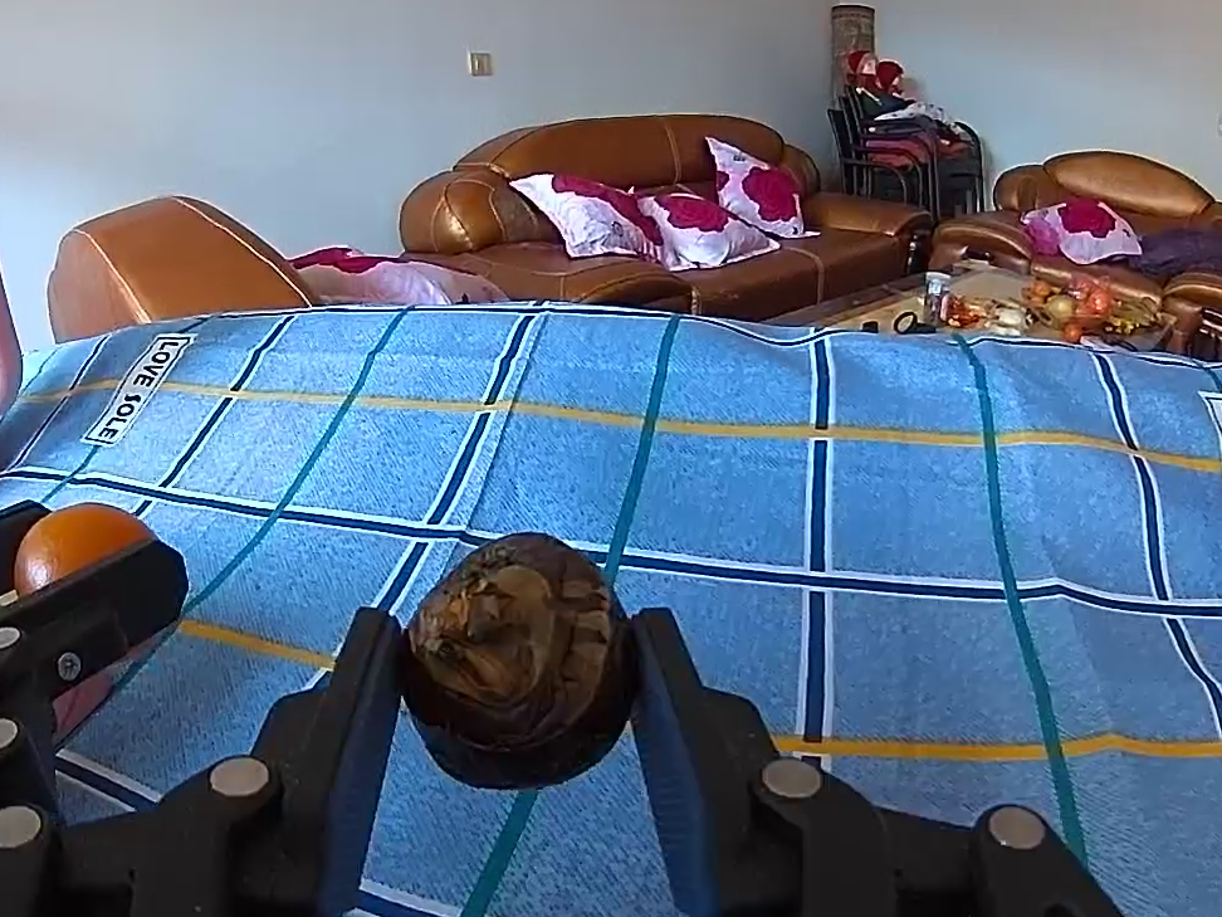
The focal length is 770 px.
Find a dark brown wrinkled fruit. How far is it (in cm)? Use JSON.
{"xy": [521, 672], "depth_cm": 10.4}
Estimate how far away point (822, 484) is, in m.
0.303
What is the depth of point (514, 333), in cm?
40.6
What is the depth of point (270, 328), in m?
0.457
